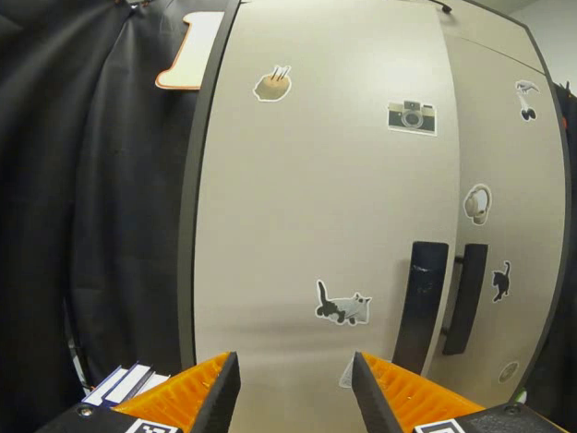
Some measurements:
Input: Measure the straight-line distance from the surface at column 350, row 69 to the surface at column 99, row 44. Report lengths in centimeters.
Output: approx. 69.3 centimetres
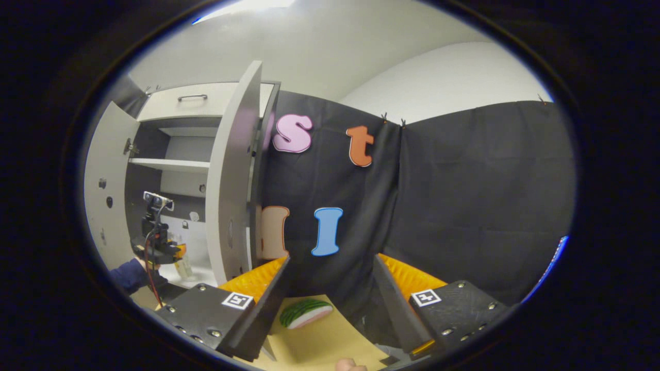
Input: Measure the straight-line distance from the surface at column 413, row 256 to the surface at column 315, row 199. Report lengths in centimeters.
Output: approx. 61.8 centimetres
